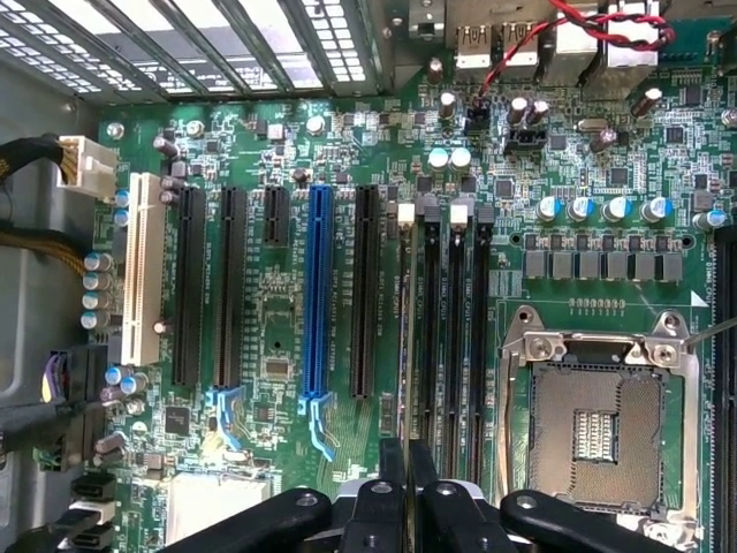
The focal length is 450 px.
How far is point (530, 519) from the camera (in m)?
0.09
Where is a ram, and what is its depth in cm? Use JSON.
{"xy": [405, 347], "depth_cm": 19.4}
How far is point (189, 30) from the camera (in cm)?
15.8
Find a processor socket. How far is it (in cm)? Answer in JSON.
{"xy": [593, 421], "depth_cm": 18.3}
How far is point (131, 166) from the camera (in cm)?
21.8
